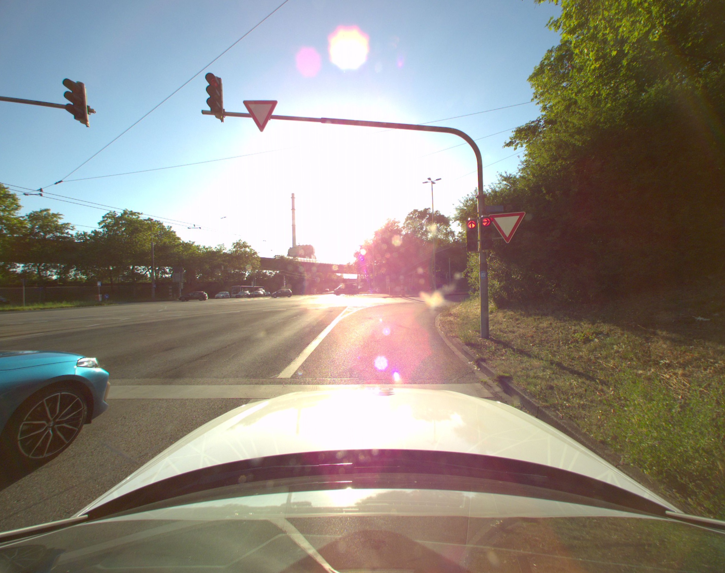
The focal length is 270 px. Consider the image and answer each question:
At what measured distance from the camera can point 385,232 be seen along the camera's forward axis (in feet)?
260

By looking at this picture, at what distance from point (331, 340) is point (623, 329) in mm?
6368

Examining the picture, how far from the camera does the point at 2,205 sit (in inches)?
1247

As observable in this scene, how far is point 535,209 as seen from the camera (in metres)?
7.59

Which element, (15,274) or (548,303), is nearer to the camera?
(548,303)

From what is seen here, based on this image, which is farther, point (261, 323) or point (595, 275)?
point (261, 323)

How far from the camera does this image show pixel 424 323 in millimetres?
10994

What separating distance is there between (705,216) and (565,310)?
325cm

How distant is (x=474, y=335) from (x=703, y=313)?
374 cm

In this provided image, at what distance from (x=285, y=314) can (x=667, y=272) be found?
1472 centimetres

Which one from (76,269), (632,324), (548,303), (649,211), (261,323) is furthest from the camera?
(76,269)

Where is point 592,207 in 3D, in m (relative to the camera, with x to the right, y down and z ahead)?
(5.68, -1.94, 6.86)

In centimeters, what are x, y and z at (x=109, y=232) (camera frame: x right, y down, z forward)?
(-5125, -1034, 5388)

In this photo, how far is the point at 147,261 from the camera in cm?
5453

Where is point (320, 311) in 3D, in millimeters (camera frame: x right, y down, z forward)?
(-2886, 1617, 16767)

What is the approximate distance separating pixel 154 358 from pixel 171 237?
66.6 m

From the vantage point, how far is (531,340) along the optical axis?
6.24 m

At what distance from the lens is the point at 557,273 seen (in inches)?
308

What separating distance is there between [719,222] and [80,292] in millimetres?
92579

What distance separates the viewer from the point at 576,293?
7174 millimetres

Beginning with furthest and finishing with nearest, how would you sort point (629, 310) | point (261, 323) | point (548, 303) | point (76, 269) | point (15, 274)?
point (76, 269)
point (15, 274)
point (261, 323)
point (548, 303)
point (629, 310)

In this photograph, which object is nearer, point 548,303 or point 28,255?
point 548,303

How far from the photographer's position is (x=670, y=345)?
165 inches
